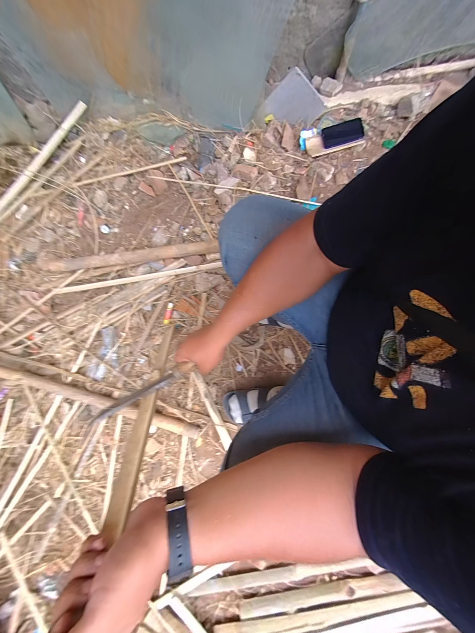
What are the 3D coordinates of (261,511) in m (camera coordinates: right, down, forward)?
(0.025, 0.205, 0.238)

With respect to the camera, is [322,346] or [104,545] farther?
[322,346]

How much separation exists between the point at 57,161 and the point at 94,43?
0.386 meters

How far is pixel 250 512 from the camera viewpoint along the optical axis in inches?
9.32

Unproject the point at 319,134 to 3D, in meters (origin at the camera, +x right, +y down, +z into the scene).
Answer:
(0.304, -0.674, 0.837)

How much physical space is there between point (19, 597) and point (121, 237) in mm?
1146

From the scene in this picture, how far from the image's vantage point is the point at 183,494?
0.263 m

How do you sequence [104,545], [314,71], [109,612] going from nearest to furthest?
[109,612]
[104,545]
[314,71]

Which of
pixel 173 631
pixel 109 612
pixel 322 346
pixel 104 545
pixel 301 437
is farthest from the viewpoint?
pixel 173 631

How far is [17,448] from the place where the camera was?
70.7 cm

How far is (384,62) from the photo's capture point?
0.776 meters

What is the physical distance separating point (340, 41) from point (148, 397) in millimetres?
1203

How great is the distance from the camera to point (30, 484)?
0.697 metres

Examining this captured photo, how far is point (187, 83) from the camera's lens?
0.848m

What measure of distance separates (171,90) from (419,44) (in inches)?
33.41

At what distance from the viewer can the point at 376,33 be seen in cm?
69.0

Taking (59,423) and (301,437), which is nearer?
(301,437)

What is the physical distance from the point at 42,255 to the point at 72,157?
0.394 metres

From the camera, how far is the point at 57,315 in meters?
0.776

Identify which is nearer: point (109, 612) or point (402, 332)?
point (109, 612)

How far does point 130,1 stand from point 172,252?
0.717 m

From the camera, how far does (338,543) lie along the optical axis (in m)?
0.241

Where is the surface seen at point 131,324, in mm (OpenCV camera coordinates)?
(-363, 28, 774)
